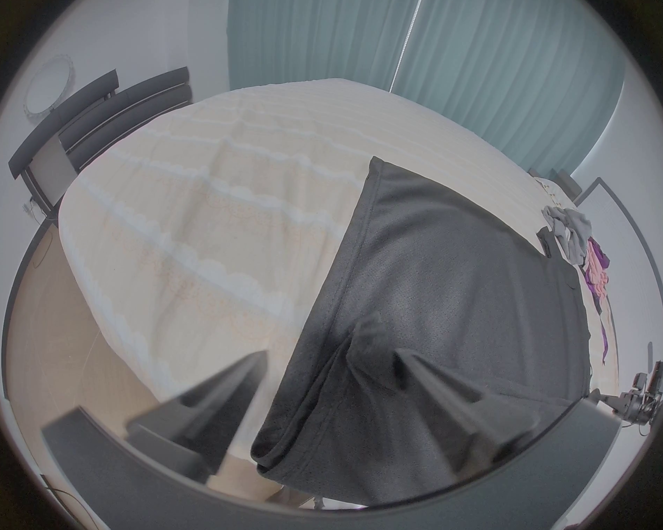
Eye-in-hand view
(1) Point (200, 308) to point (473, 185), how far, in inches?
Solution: 16.7 inches
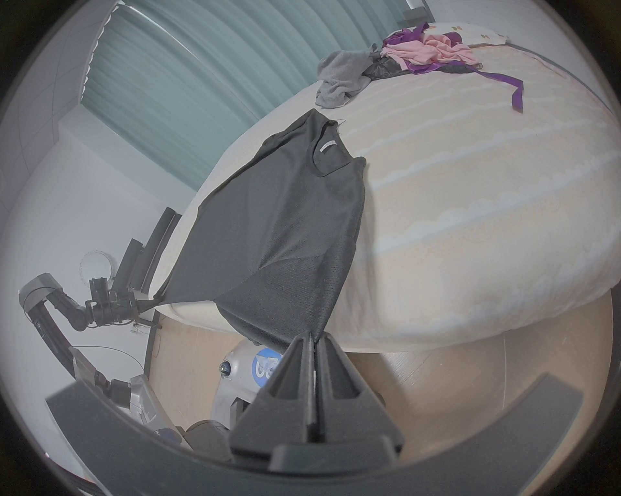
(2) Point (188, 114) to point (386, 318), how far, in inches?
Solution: 92.0 inches
